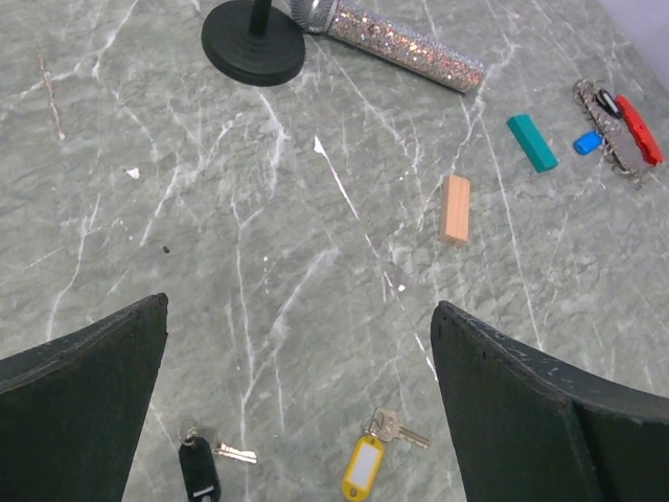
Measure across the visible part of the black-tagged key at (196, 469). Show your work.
Physical size ~ 2.2 cm
Edge pixels: (182, 473), (215, 466)
Size in the image = sqrt((215 - 182)**2 + (473 - 466)**2) = 34 px
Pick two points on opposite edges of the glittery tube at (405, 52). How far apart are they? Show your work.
Physical size ~ 4.0 cm
Edge pixels: (400, 65), (414, 31)
Size in the image = sqrt((414 - 400)**2 + (65 - 31)**2) = 37 px
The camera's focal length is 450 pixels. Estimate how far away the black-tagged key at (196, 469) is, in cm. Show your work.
Distance = focal length * physical size / size in the image = 450 * 2.2 / 34 = 29.1 cm
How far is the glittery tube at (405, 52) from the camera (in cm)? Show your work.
Distance = focal length * physical size / size in the image = 450 * 4.0 / 37 = 48.6 cm
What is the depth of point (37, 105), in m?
0.390
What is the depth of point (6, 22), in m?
0.414
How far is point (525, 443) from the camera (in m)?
0.082
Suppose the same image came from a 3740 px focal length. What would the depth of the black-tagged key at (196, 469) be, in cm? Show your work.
Distance = focal length * physical size / size in the image = 3740 * 2.2 / 34 = 242.0 cm
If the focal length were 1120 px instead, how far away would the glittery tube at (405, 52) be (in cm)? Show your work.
Distance = focal length * physical size / size in the image = 1120 * 4.0 / 37 = 121.1 cm
